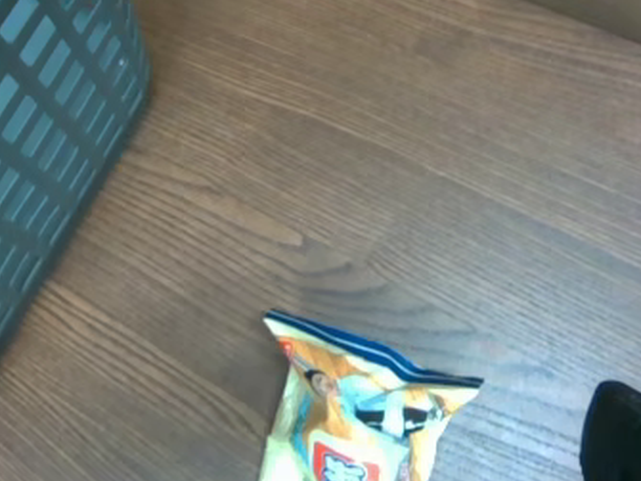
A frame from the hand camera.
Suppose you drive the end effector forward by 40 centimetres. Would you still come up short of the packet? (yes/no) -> no
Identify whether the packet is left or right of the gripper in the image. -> right
